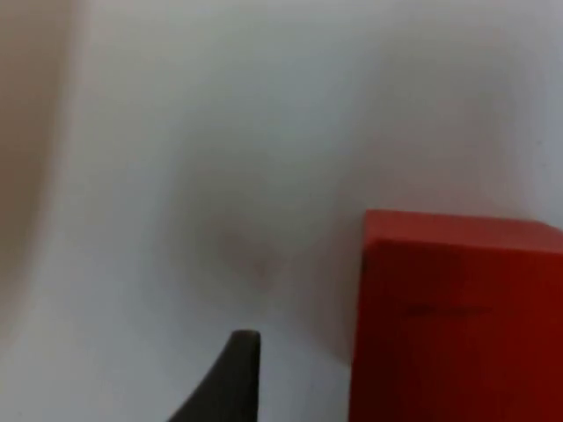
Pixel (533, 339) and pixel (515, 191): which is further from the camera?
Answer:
pixel (515, 191)
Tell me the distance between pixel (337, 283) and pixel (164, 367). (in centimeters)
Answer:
6.3 cm
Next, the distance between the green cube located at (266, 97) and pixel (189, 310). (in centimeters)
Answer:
not in view
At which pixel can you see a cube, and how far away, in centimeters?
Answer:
(457, 317), 10.5 cm
